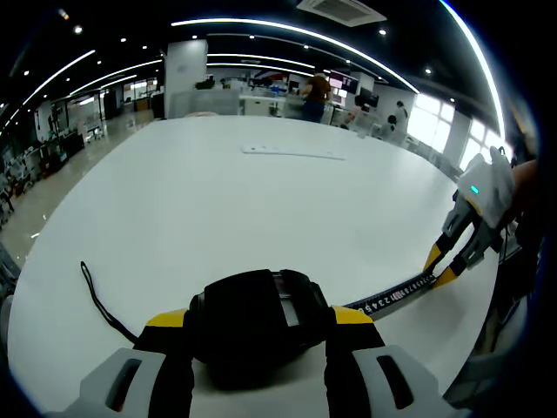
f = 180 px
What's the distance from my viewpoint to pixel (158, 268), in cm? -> 16.7 centimetres
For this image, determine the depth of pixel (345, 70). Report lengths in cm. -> 442.9 centimetres
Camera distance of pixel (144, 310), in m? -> 0.129 metres
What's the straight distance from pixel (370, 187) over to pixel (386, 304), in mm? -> 307 millimetres
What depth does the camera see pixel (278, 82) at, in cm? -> 450.7 centimetres
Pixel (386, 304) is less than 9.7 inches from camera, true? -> Yep
